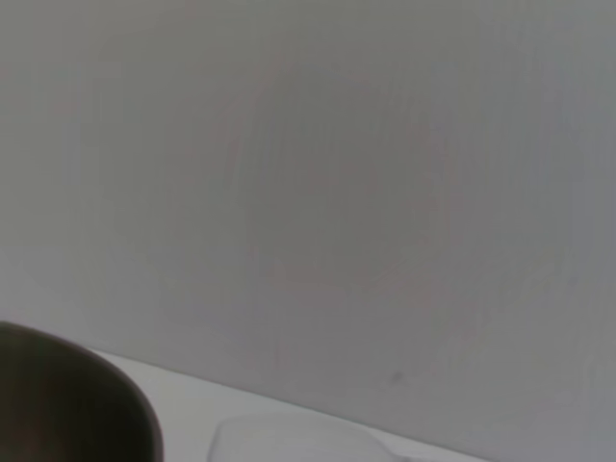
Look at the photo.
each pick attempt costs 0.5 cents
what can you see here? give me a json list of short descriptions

["plain grey wall or panel", "dark rounded object", "pale translucent-looking object", "white surface"]

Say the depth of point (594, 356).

about 35.5 cm

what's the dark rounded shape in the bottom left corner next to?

it's next to the pale, translucent-looking object, which is to its right.

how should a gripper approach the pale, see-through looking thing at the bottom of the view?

slowly, with a gentle grip

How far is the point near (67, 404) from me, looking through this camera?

about 22.0 cm

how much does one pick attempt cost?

each pick attempt costs 0.5 cents.

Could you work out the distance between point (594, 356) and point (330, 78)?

about 23.2 cm

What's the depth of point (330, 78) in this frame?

about 35.2 cm

